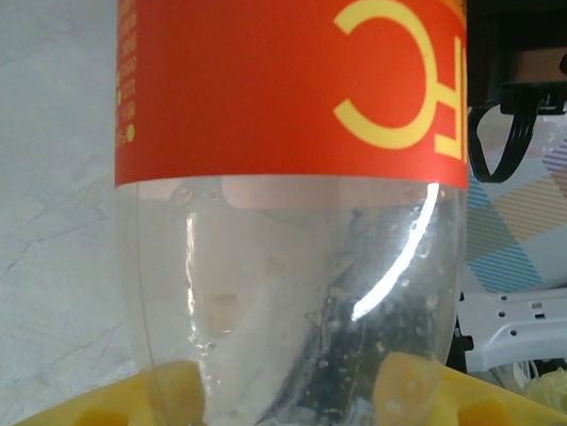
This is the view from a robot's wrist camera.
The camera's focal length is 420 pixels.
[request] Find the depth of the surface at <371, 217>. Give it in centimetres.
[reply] Roughly 6.1 cm.
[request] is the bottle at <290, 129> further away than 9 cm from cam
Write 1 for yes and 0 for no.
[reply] 0
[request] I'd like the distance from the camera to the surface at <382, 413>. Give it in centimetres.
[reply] It's 6.1 cm away.
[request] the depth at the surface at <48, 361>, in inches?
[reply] Estimated at 10.4 in.
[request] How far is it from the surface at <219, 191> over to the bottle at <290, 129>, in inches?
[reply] 0.5 in or so.
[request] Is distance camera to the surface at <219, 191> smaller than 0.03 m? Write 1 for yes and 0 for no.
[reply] 0
